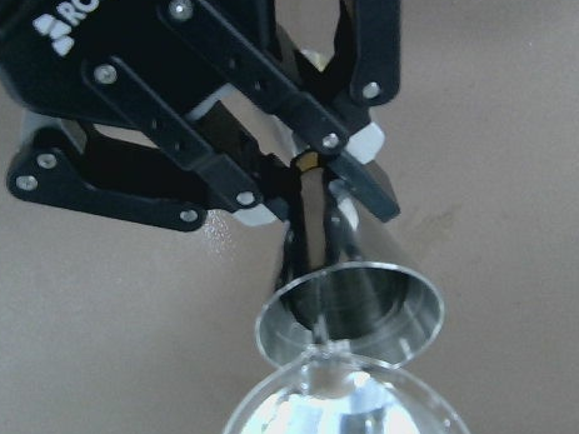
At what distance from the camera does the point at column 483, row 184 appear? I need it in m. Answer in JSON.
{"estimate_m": 0.345}

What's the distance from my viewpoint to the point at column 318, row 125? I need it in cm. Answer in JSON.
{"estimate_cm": 16.5}

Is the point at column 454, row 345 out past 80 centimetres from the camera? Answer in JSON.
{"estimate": false}

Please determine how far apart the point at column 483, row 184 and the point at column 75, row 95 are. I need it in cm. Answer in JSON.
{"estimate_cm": 26.0}

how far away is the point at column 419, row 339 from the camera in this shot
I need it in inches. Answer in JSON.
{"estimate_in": 6.6}

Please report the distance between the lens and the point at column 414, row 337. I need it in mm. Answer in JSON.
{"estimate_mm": 169}

